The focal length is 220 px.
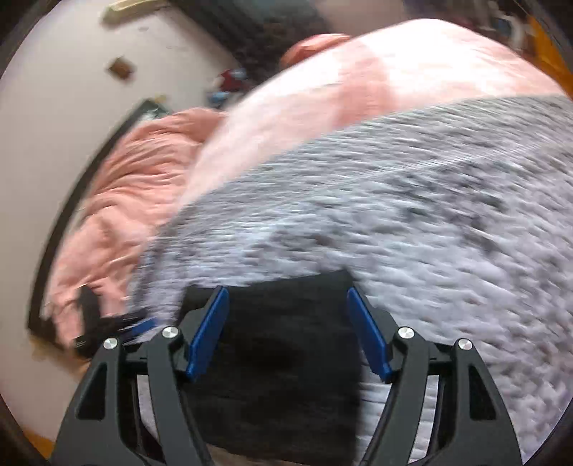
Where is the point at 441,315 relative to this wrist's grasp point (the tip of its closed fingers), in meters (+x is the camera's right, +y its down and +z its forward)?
(0.153, 0.043, 0.041)

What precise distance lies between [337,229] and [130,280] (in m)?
0.715

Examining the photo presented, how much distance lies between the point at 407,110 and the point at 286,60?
141.4 centimetres

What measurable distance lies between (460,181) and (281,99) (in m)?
0.725

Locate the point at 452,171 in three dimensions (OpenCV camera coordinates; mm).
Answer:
(218, -85, 221)

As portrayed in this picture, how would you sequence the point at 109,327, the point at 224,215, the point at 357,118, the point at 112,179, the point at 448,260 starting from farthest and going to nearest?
the point at 112,179 → the point at 224,215 → the point at 357,118 → the point at 109,327 → the point at 448,260

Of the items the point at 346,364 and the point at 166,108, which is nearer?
the point at 346,364

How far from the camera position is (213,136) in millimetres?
1064

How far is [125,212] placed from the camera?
2.308 ft

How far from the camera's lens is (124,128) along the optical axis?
1.220m

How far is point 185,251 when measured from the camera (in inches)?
22.41

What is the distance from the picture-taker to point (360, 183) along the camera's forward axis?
31.0cm

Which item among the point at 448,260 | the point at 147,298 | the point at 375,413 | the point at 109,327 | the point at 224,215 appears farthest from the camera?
the point at 147,298

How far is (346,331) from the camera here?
219 mm

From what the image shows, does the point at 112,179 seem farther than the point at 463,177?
Yes

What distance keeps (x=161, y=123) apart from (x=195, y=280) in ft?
3.458

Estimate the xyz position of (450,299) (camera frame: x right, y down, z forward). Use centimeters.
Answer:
(16.4, 6.3, 17.1)

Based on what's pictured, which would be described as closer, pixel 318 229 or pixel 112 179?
pixel 318 229

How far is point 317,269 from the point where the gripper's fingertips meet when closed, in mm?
165

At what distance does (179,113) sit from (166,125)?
137mm

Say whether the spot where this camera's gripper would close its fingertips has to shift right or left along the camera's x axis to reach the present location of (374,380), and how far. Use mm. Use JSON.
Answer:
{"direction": "right", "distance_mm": 87}

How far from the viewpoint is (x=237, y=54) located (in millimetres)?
2099

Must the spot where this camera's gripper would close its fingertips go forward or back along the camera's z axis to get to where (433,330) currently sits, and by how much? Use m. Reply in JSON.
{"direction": "forward", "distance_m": 0.040}

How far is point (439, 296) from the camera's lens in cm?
18.0

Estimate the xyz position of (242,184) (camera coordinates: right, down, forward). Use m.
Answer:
(-0.112, -0.131, 0.537)

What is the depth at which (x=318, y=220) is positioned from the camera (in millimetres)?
326

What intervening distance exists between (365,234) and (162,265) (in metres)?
0.640
